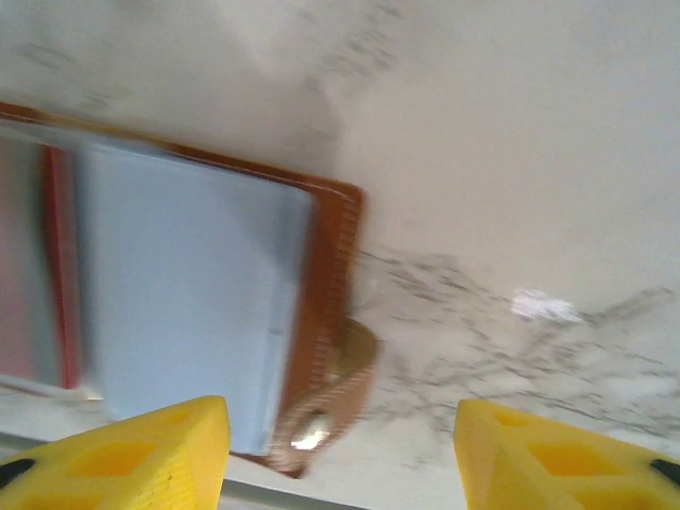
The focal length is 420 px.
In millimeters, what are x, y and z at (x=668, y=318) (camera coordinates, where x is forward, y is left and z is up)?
(112, -89, -16)

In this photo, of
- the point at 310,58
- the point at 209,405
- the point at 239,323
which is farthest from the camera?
the point at 239,323

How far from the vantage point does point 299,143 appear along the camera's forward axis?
11.6 centimetres

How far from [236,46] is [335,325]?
83mm

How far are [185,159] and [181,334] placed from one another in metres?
0.06

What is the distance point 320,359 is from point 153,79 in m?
0.10

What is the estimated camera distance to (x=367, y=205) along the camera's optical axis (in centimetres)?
11.7

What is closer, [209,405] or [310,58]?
[209,405]

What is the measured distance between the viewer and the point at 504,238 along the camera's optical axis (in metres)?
0.11

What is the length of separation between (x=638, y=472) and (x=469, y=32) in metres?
0.10

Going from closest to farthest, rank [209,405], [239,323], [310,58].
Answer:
[209,405] < [310,58] < [239,323]

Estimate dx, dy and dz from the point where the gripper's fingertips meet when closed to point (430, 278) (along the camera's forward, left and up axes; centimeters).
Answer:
(2.8, -2.6, 3.0)

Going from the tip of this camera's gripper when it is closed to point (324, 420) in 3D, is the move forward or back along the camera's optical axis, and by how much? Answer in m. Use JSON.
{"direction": "forward", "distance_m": 0.039}

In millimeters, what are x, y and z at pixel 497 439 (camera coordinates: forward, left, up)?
(71, -27, -31)

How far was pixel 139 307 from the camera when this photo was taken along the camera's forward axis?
0.13 metres

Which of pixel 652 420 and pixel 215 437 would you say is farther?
pixel 652 420

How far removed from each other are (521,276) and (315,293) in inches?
2.29

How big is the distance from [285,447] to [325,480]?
0.03 m

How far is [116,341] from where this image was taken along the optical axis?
14.0cm

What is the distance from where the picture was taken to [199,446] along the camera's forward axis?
0.251 feet

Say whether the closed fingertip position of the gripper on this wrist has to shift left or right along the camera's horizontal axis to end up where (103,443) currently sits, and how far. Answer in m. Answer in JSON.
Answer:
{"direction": "left", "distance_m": 0.041}

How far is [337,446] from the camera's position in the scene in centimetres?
14.7

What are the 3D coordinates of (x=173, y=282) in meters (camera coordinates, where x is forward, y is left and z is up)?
(0.128, 0.051, -0.007)

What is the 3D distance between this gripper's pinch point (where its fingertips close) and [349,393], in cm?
3.9

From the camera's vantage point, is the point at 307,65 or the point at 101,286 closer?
the point at 307,65

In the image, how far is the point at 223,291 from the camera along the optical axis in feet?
0.42

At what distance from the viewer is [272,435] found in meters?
0.15
